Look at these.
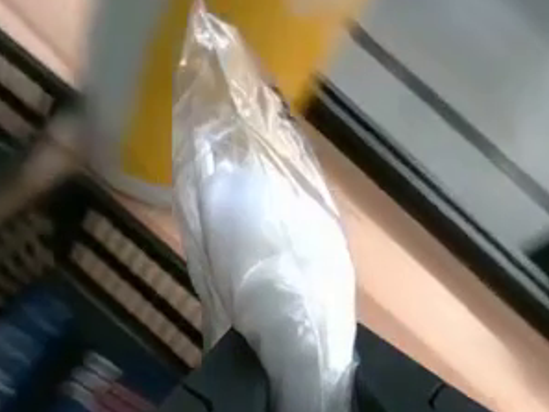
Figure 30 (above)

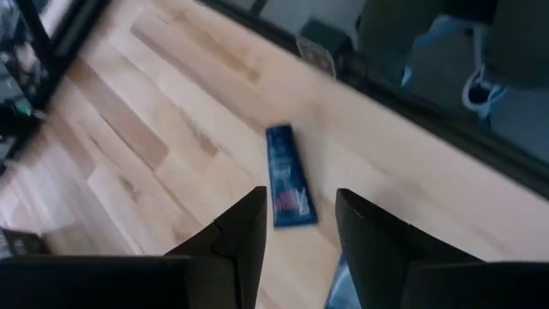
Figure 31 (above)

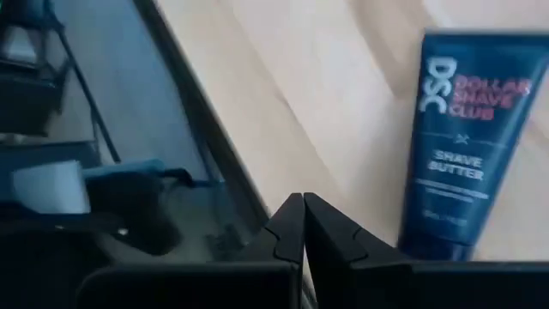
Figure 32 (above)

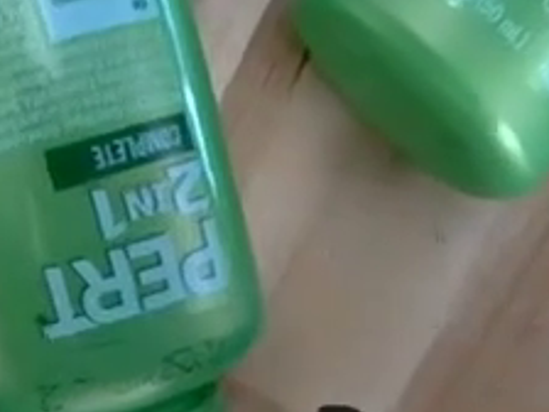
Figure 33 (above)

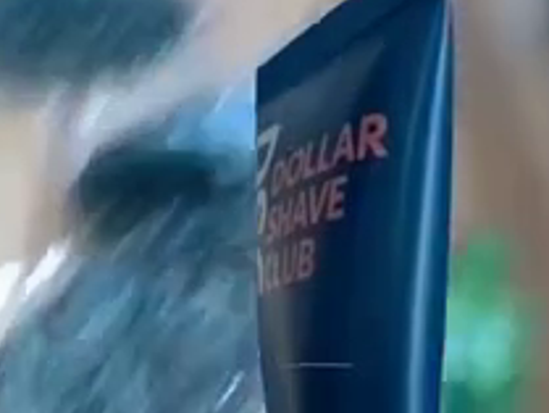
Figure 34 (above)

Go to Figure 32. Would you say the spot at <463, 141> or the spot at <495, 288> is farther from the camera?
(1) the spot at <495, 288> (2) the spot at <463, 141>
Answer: 2
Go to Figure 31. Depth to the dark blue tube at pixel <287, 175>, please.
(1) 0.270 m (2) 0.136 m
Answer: 1
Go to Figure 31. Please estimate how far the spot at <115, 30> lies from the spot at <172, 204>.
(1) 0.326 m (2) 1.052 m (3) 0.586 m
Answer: 1
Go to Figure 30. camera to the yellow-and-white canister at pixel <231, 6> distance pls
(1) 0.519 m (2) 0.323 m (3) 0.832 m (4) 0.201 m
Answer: 4
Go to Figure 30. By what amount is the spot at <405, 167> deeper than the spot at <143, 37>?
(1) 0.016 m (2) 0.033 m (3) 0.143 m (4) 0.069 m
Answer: 3
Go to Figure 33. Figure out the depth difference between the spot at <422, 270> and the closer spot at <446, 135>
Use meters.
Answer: 0.021 m
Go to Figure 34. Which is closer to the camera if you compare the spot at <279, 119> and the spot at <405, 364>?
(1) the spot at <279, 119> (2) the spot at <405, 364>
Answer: 2
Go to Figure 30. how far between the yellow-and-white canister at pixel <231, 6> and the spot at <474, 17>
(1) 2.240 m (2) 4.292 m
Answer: 1
